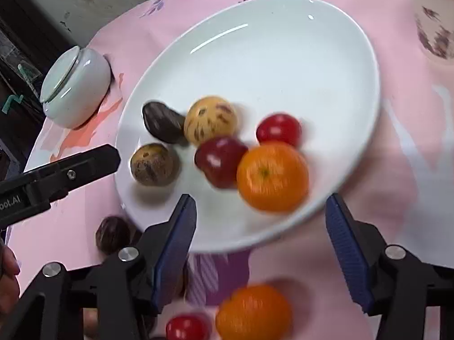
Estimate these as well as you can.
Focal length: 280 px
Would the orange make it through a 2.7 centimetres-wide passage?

nope

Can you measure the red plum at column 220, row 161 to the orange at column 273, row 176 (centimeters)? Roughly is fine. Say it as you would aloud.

four centimetres

